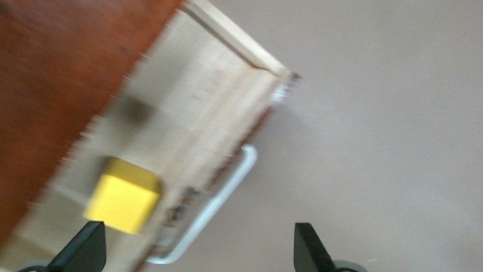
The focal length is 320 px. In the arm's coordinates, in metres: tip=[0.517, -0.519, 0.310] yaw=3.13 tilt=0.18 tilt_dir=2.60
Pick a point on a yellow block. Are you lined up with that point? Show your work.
Yellow block: at (126, 196)
Spot straight below the gripper: (182, 144)
Error right in the image ≈ -0.057 m
Error up in the image ≈ -0.036 m
Image right, in the arm's axes = (cos(yaw), sin(yaw)) = (cos(3.13), sin(3.13)) = (-1.000, 0.012)
Image up, in the arm's axes = (-sin(yaw), cos(yaw)) = (-0.012, -1.000)
Move = error right × image right + error up × image up = -0.057 × (-1.000, 0.012) + (-0.036) × (-0.012, -1.000) = (0.057, 0.035) m
Goal = tip + move = (0.517, -0.519) + (0.057, 0.035) = (0.574, -0.484) m
Length of the move = √(0.057² + 0.035²) = 0.067 m
Lined up (within 0.02 m)? 0.067 ≥ 0.02, so no
